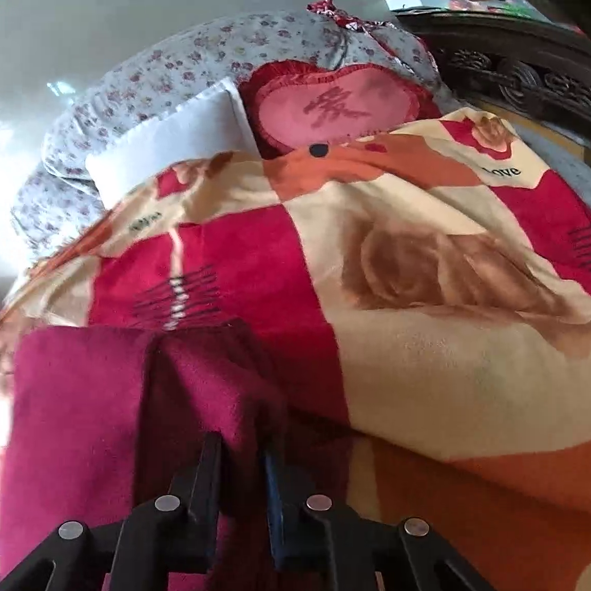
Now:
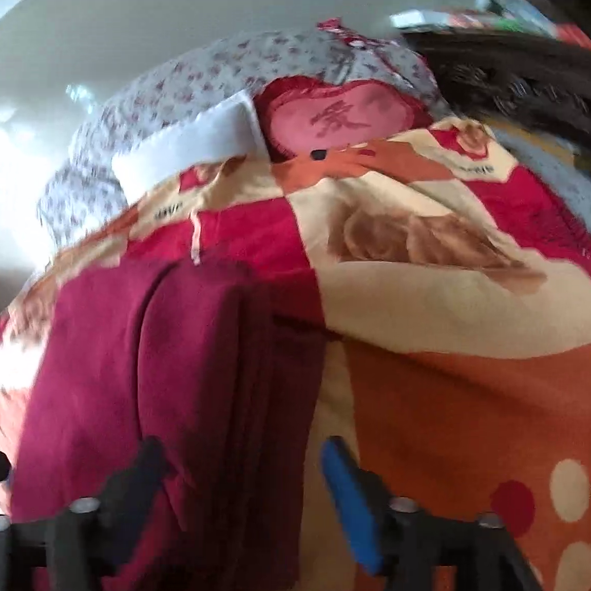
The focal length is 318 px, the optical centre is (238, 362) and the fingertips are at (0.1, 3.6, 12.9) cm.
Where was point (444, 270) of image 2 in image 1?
[490, 325]
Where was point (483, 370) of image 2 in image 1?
[535, 475]
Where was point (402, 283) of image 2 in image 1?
[446, 354]
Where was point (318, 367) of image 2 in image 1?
[343, 479]
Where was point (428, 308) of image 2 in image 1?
[477, 393]
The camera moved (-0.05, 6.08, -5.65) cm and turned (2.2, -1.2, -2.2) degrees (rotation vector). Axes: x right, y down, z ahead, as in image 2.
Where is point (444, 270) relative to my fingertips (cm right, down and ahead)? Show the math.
In image 1: (490, 325)
Lens distortion: too large to triangulate
Depth by eye: about 19.8 cm
Right of the camera: about 15.8 cm
Down from the camera: about -7.0 cm
Offset = (right, down, depth) - fingertips = (15.8, -7.0, 19.8) - (0.1, 3.6, 12.9) = (15.7, -10.6, 6.9) cm
Between the fingers? no
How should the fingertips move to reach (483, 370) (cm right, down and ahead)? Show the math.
In image 1: (535, 475)
Lens distortion: too large to triangulate
Depth by eye: about 15.0 cm
Right of the camera: about 14.8 cm
Down from the camera: about 0.5 cm
Offset = (right, down, depth) - fingertips = (14.8, 0.5, 15.0) - (0.1, 3.6, 12.9) = (14.7, -3.1, 2.1) cm
Between the fingers? no
